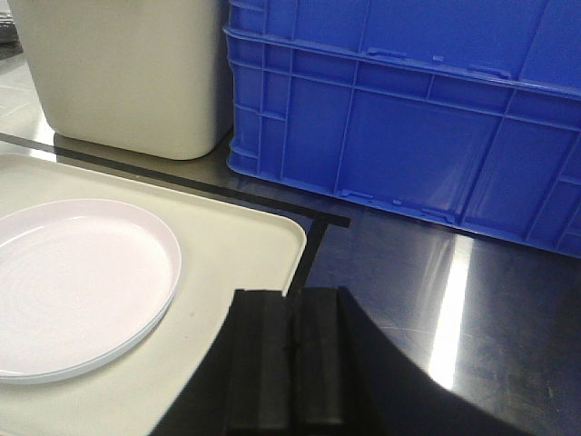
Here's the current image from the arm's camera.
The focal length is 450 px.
From where the picture was taken, the point at (x=314, y=126) is about 0.47 meters away.
The estimated depth of the point at (x=369, y=252) from the camera is 0.44 meters.
The distance from the camera to the point at (x=323, y=331) is 0.10 meters.
The image puts the point at (x=566, y=126) at a depth of 0.39 meters.
Seen from the camera, the point at (x=57, y=152) lies at a depth of 0.55 meters.
From the lens, the point at (x=29, y=157) is about 0.52 meters away.
The point at (x=291, y=99) sits 0.46 meters from the camera.
